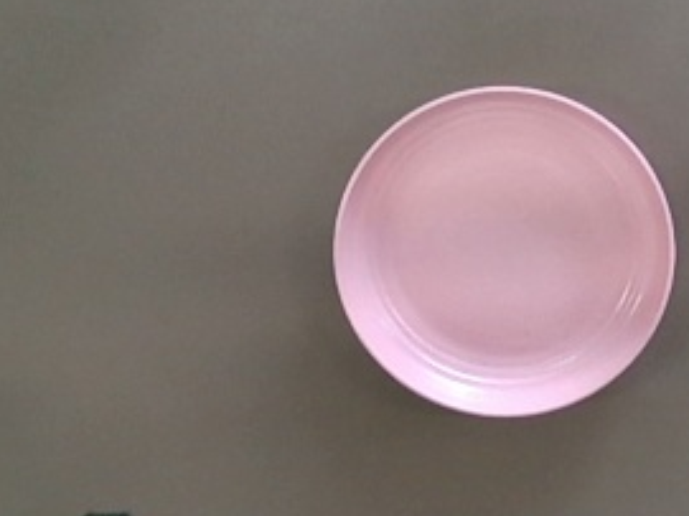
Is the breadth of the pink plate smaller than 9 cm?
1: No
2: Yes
1
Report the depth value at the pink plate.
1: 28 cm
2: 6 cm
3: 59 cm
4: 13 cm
3
